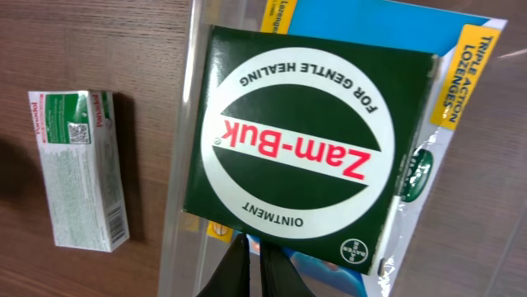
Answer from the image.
1. depth of the dark green ointment box
In cm, please. Leave out the unit.
8
2. Can I get the width of the dark green ointment box? In cm, please. Leave out the unit.
7
